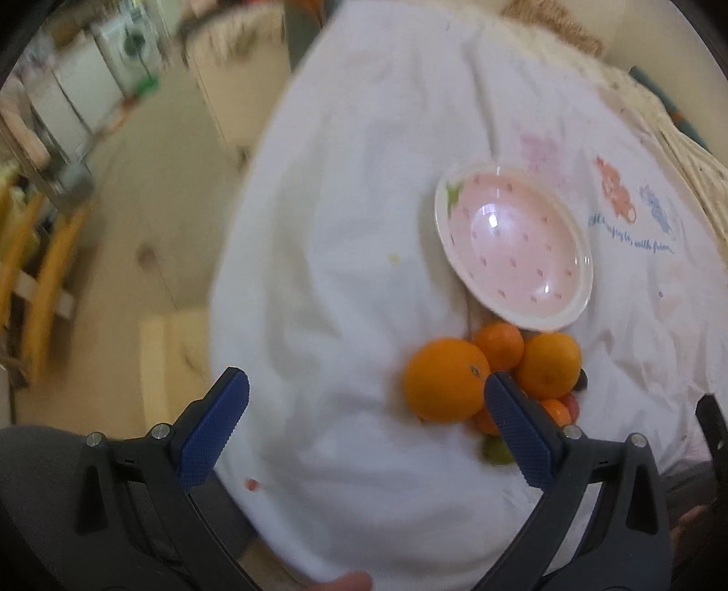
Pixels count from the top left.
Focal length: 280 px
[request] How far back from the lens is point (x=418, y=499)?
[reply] 15.8cm
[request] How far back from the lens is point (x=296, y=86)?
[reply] 27.3cm
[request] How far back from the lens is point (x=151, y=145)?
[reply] 95.9cm
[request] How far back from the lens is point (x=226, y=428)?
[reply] 8.2cm
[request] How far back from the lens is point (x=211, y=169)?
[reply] 88.2cm
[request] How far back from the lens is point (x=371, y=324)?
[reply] 19.9cm
